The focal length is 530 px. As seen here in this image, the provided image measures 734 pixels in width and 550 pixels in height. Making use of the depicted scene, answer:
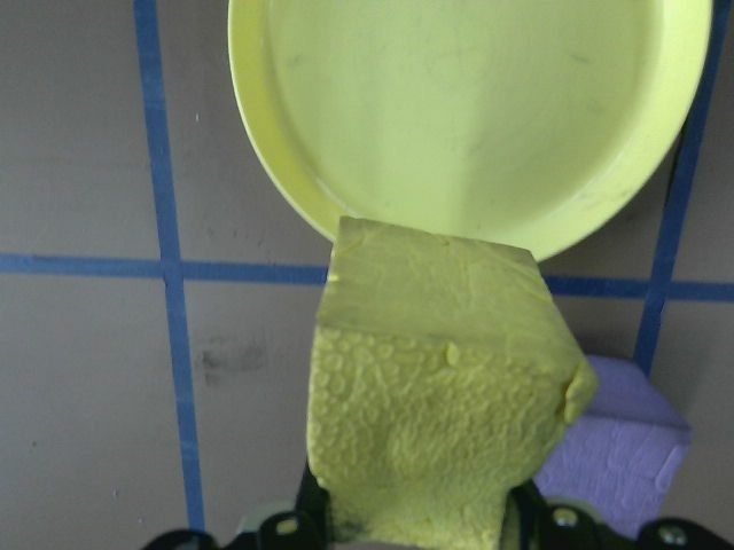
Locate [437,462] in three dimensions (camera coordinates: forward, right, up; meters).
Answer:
(0.115, 0.014, -0.041)

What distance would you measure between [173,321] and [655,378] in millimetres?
247

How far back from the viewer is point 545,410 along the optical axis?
0.106m

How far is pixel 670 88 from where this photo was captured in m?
0.211

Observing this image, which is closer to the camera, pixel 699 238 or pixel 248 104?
pixel 248 104

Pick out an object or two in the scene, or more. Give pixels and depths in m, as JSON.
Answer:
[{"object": "purple block", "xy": [619, 442], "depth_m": 0.215}, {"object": "yellow block", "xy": [440, 400], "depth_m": 0.106}]

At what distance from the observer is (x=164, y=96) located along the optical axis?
23.6cm

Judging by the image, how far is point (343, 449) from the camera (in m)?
0.113

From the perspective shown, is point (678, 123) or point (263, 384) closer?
point (678, 123)

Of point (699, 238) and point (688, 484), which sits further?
point (688, 484)

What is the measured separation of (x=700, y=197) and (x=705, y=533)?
180 millimetres

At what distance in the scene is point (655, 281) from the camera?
0.251 metres

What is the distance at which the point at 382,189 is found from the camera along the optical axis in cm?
24.1

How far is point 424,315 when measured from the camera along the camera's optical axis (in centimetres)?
10.9

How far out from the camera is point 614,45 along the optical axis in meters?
0.216

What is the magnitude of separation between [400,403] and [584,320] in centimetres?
18.2

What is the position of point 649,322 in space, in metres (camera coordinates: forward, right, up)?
(0.258, 0.136, -0.024)

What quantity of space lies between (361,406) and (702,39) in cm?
19.6
